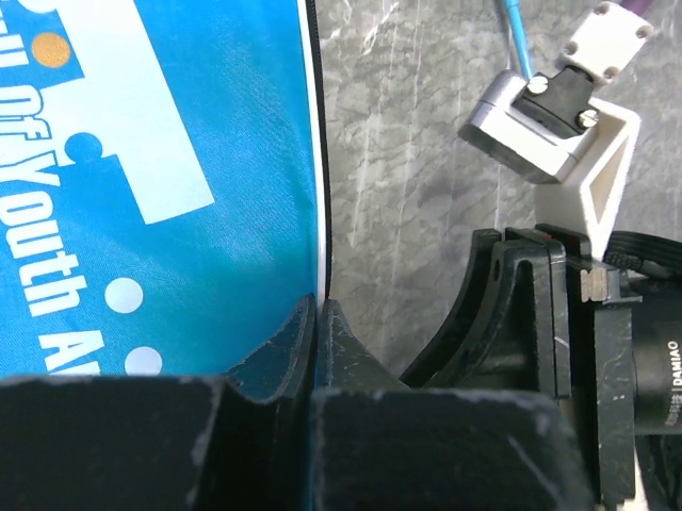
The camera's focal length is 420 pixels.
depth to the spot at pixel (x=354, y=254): 226 millimetres
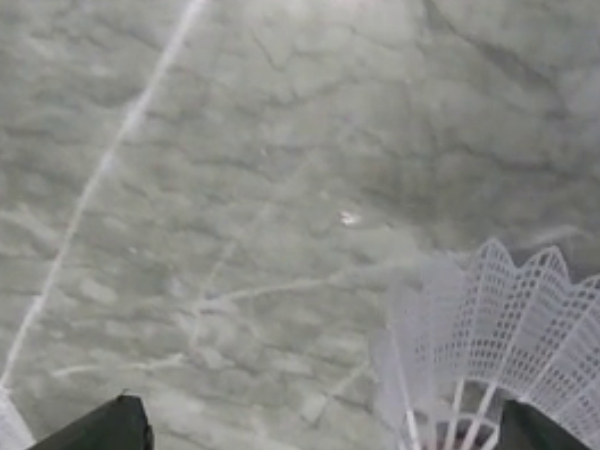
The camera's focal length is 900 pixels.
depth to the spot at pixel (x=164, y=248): 211 millimetres
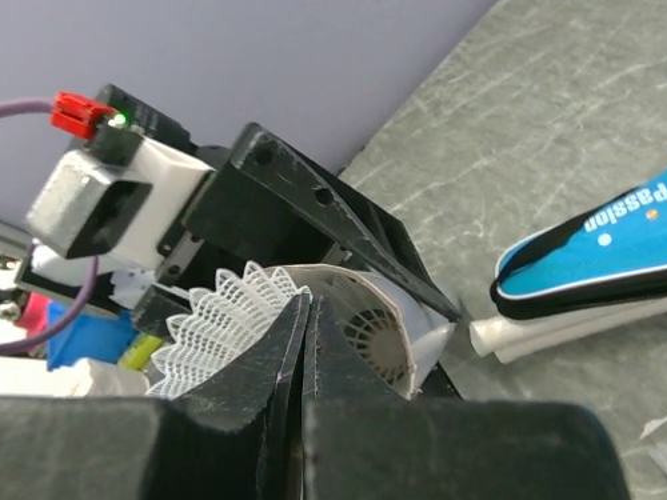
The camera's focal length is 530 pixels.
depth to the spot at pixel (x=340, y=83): 727 millimetres
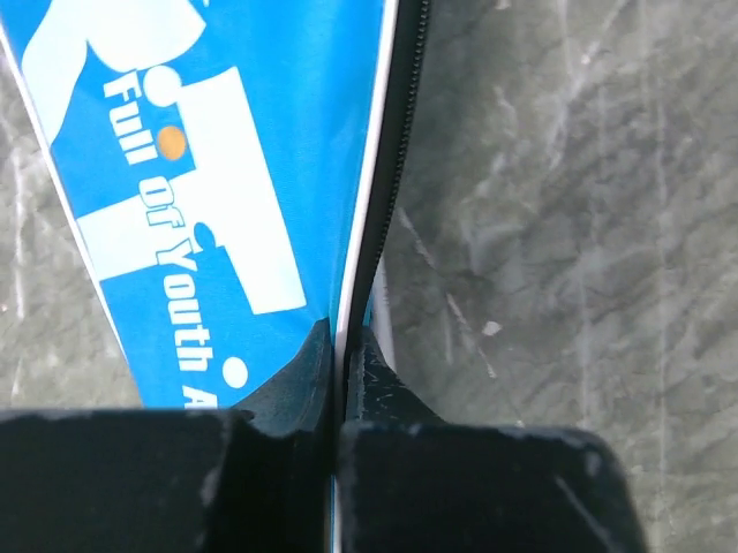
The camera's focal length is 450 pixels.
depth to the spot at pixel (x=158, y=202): 180 millimetres
